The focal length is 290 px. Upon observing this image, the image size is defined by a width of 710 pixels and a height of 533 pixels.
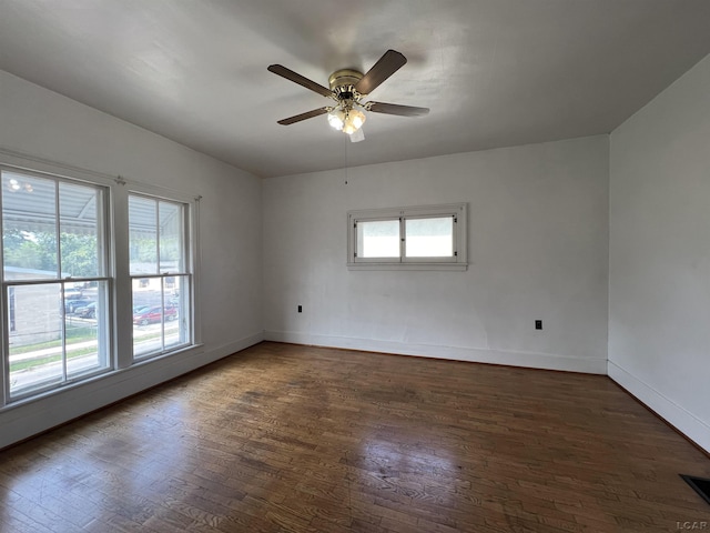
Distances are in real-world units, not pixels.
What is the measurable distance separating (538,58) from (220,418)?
3530 mm

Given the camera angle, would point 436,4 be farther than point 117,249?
No

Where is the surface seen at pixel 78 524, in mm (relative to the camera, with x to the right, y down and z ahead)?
(-1369, 1276, 1424)

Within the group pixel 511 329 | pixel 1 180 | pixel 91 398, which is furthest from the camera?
pixel 511 329

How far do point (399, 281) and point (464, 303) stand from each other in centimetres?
87

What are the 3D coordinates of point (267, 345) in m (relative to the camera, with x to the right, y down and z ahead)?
(-1.34, 1.22, 4.42)

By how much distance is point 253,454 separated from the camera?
193 centimetres

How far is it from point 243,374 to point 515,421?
9.04 ft

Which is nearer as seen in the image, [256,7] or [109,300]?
[256,7]

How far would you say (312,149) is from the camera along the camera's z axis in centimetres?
346

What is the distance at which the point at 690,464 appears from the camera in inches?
71.1

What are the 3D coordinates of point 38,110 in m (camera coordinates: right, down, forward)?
(-2.38, -1.17, 2.16)

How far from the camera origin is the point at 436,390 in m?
2.90

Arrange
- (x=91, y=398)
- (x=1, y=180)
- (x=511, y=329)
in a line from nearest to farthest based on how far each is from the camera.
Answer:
(x=1, y=180) → (x=91, y=398) → (x=511, y=329)

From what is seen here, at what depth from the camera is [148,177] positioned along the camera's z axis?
9.68 feet

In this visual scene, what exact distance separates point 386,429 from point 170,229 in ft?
10.1

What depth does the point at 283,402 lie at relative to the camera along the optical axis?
8.70ft

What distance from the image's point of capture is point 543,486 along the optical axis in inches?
64.6

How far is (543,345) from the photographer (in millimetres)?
3387

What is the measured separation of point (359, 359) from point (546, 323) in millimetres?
2289

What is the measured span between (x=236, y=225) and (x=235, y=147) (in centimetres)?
117

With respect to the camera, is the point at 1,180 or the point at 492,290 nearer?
the point at 1,180

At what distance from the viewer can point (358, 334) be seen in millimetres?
4184
